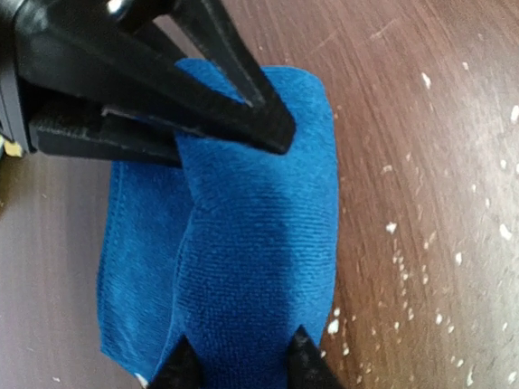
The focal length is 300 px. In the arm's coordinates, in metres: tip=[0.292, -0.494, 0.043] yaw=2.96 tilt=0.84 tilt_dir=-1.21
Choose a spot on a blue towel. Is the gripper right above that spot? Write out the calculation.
Blue towel: pixel (219, 252)
Going straight down, the gripper lands at: (278, 324)
Gap right in the image ≈ 0.007 m, ignoring height (the point only appears left of the landing spot because of the viewpoint)
Gap up in the image ≈ 0.029 m
Image right, in the arm's axes = (cos(yaw), sin(yaw)) = (cos(2.96), sin(2.96)) = (-0.984, 0.181)
Image up, in the arm's axes = (-sin(yaw), cos(yaw)) = (-0.181, -0.984)
Move = gap right × image right + gap up × image up = 0.007 × (-0.984, 0.181) + 0.029 × (-0.181, -0.984) = (-0.012, -0.027) m
Target = tip + move = (0.292, -0.494) + (-0.012, -0.027) = (0.280, -0.521) m
Distance to move = √((-0.012)² + (-0.027)²) = 0.030 m
Lined up (within 0.02 m)? 0.030 ≥ 0.02, so no
